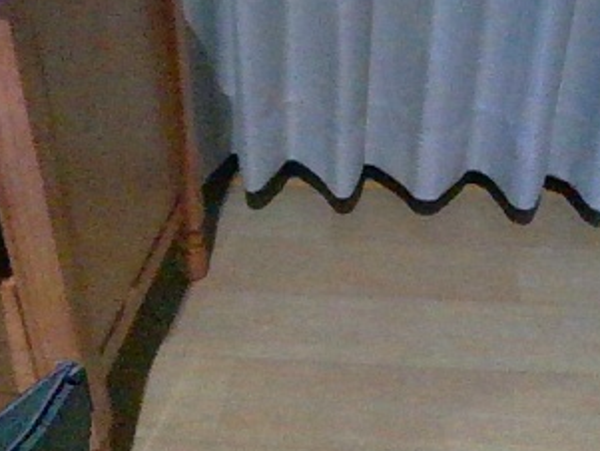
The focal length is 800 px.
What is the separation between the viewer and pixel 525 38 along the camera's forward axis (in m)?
1.007

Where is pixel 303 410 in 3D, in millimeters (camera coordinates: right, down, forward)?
(5, 194, 840)

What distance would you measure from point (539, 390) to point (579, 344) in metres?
0.100

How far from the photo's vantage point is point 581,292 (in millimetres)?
1003

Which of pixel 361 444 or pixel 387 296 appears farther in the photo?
pixel 387 296

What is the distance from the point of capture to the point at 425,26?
3.351 feet

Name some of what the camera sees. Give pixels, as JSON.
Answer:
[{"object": "nightstand", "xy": [82, 24]}]

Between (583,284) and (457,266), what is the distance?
164 mm

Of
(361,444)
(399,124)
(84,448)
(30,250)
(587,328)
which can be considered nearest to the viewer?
(84,448)

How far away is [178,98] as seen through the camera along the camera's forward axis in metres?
0.879

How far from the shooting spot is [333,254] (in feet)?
3.534

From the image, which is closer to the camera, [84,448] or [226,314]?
[84,448]

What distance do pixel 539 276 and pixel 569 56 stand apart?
293 mm

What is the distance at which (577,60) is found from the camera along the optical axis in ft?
3.368

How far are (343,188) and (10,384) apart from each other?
0.617 m

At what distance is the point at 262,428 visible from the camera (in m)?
0.819

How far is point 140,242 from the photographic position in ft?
2.440

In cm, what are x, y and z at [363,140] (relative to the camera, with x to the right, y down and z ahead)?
(9.0, -11.8, 110.3)
